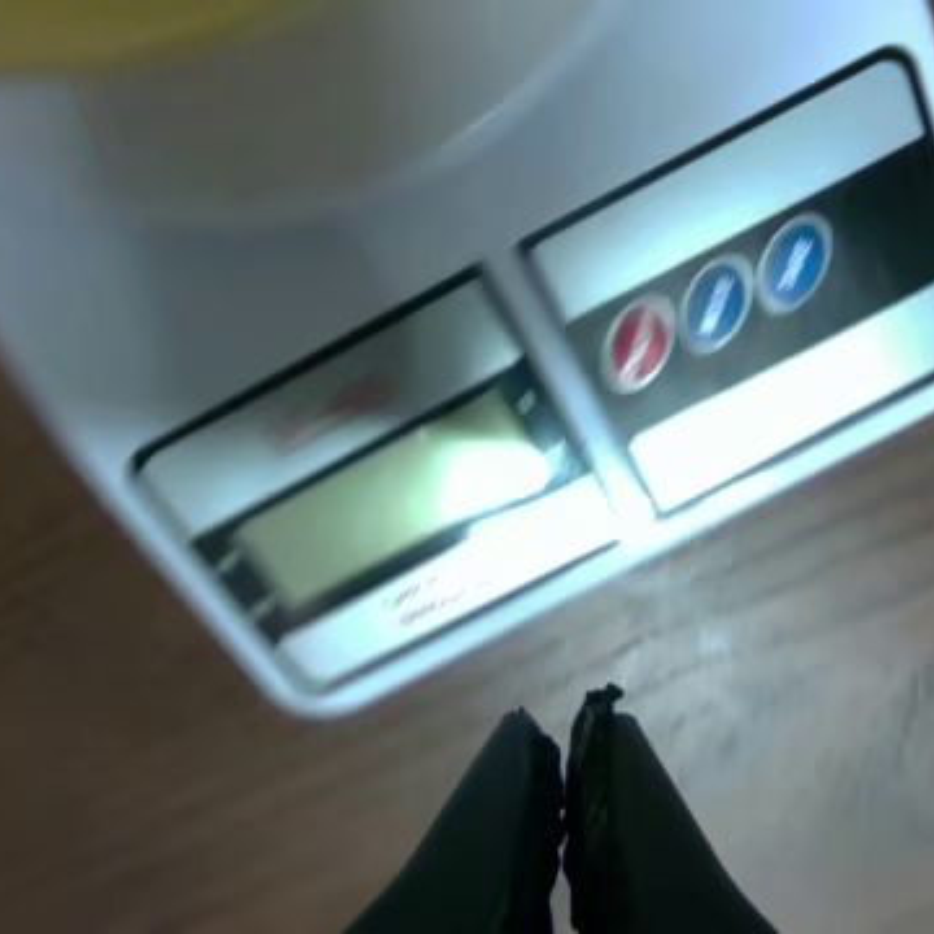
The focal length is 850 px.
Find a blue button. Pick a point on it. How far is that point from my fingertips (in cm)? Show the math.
Where the fingertips would meet: at (564, 766), depth ≈ 9.5 cm
Blue button: at (792, 268), depth ≈ 13.9 cm
Forward = object depth − fingertip depth = 13.9 − 9.5 = 4.4 cm
Right of the fingertips ≈ 3.7 cm
Down from the fingertips ≈ -6.7 cm
Total distance = √(forward² + right² + down²) = √(4.4² + 3.7² + (-6.7)²) = 8.8 cm
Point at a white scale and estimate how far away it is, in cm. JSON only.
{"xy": [406, 398], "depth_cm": 13.8}
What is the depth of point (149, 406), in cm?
13.3
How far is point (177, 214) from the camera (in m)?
0.119
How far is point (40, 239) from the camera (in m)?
0.124
